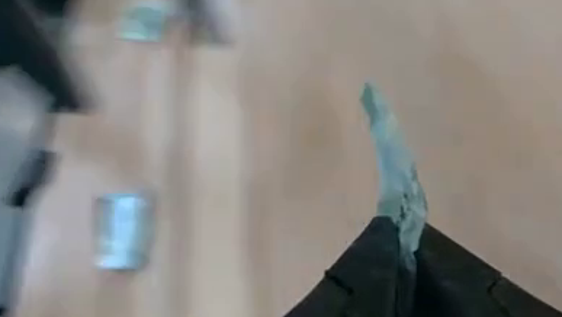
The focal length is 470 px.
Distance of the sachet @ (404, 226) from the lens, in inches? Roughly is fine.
4 inches
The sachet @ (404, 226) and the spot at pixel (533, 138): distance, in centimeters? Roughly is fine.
8 centimeters
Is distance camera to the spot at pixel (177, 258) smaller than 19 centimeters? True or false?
false
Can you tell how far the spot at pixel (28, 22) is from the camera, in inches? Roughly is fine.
4 inches
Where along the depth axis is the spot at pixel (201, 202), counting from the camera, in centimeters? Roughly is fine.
25 centimeters
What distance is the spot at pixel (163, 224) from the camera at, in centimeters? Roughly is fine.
27 centimeters
